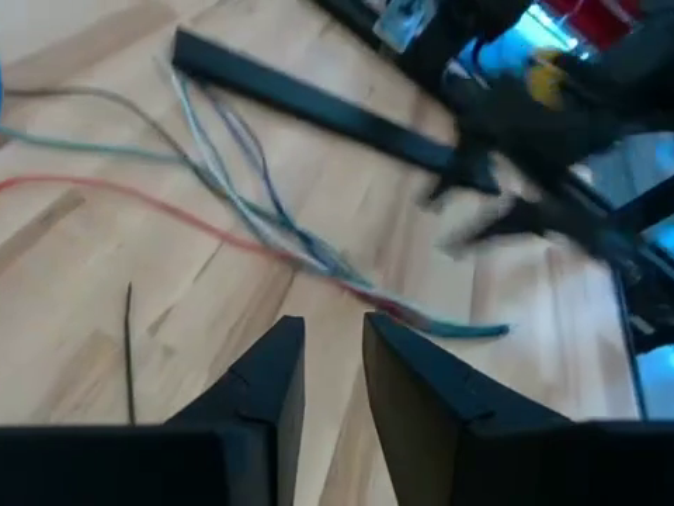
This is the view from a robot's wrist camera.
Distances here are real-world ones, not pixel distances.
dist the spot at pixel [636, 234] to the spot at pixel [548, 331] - 295 mm
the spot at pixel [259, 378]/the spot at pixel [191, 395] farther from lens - the spot at pixel [191, 395]
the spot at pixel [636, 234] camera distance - 660 mm
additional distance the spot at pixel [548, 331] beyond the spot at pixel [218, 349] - 209 mm
